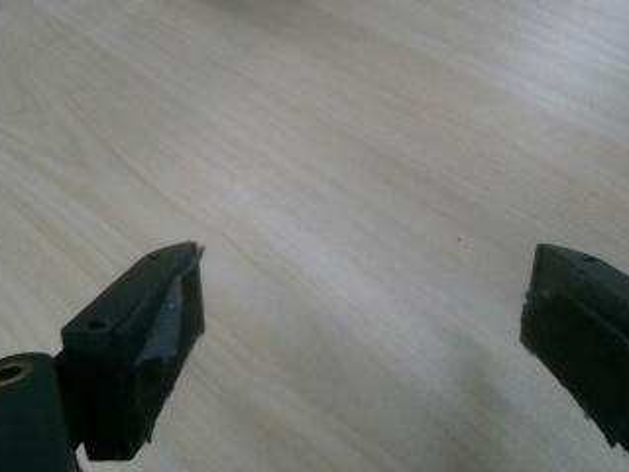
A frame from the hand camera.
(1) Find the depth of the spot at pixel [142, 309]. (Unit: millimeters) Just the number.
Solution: 70
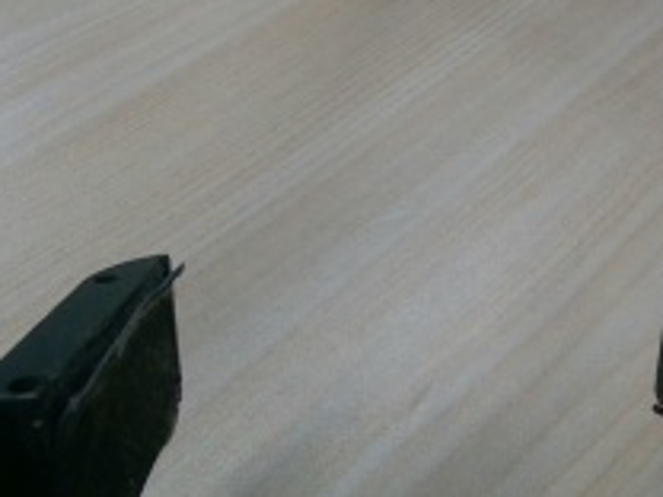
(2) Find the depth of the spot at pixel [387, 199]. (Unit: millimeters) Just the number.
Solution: 163
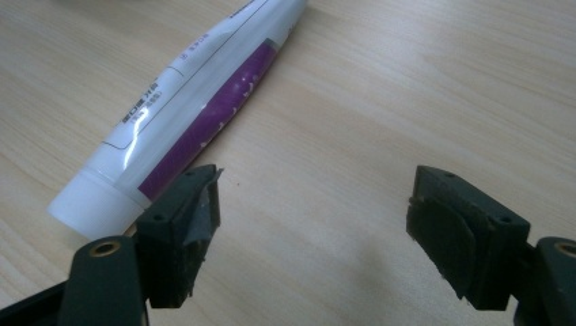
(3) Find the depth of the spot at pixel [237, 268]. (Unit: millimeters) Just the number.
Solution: 124
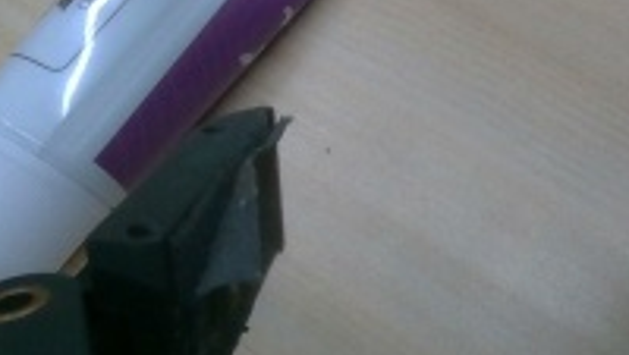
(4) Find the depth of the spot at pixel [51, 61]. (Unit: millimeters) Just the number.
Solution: 125
